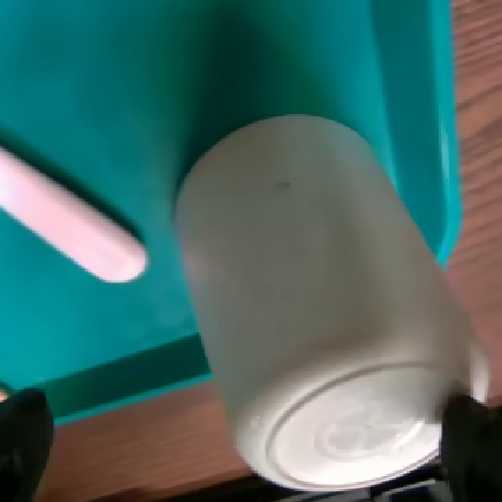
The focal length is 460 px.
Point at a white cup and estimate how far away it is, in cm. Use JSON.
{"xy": [340, 346], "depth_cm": 8.6}
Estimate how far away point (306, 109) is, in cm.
14.0
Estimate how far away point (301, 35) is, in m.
0.126
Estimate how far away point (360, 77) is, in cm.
13.5
